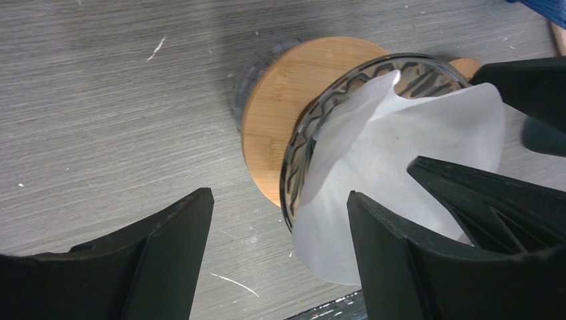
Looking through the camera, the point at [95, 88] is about 8.9 inches away.
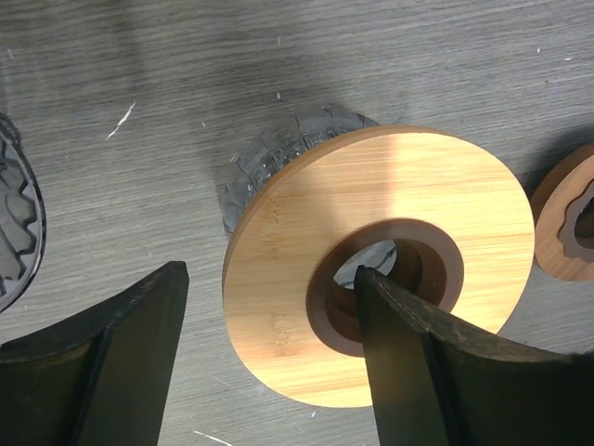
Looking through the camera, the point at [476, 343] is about 3.0 inches away.
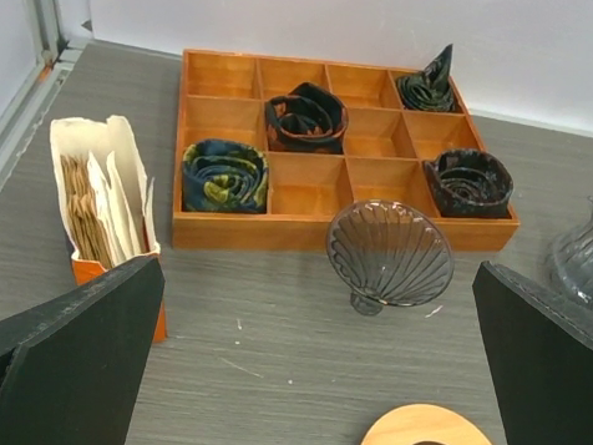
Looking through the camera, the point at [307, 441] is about 16.5 inches away.
